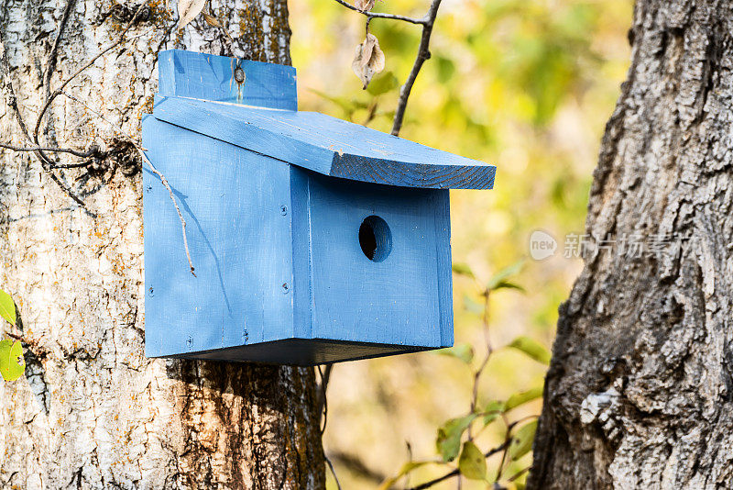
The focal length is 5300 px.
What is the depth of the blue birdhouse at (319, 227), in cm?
453.9
